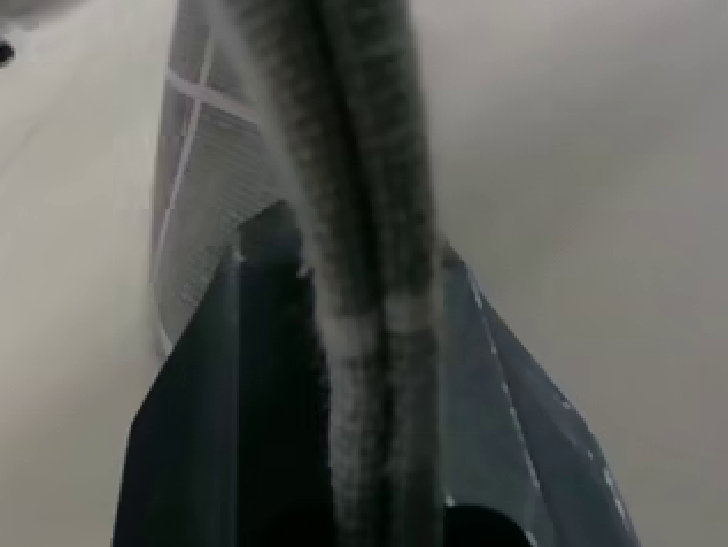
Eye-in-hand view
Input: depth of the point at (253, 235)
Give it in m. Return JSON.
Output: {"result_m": 0.080}
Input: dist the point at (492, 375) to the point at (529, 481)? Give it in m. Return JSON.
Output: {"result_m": 0.009}
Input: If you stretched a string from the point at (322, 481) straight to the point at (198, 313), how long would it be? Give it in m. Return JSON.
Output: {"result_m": 0.019}
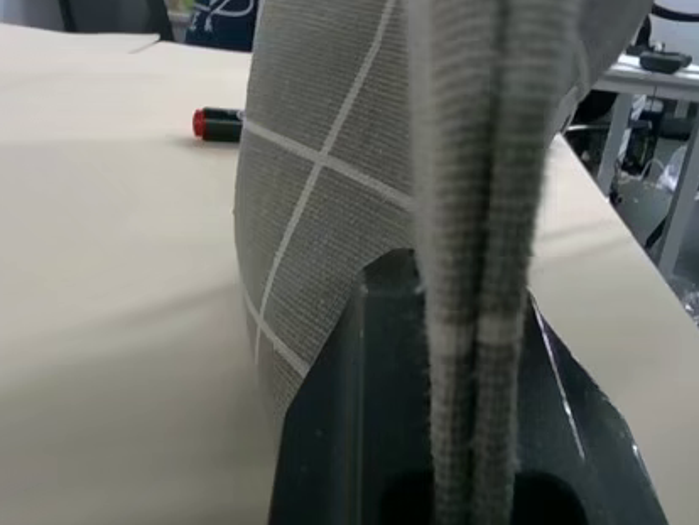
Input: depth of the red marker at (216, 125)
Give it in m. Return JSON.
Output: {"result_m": 0.402}
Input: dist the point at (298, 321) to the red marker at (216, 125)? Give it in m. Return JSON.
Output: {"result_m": 0.301}
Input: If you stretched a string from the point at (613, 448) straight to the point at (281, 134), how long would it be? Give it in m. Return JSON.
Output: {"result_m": 0.088}
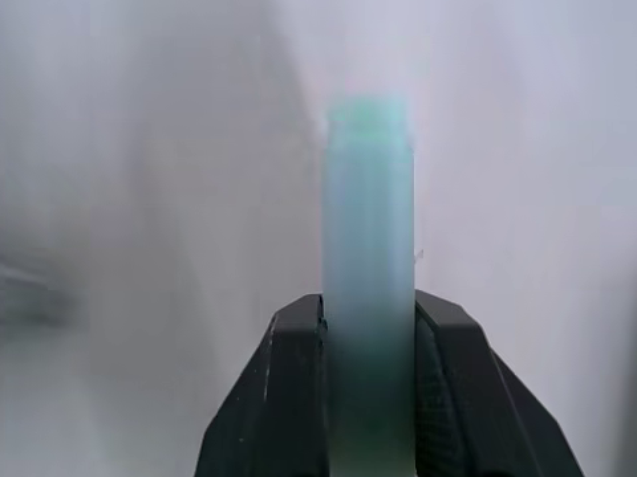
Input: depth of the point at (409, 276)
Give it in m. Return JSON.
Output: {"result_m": 0.082}
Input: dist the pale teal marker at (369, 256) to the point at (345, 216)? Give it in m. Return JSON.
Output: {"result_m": 0.007}
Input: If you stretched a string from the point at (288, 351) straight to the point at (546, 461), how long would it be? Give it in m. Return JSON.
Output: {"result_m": 0.034}
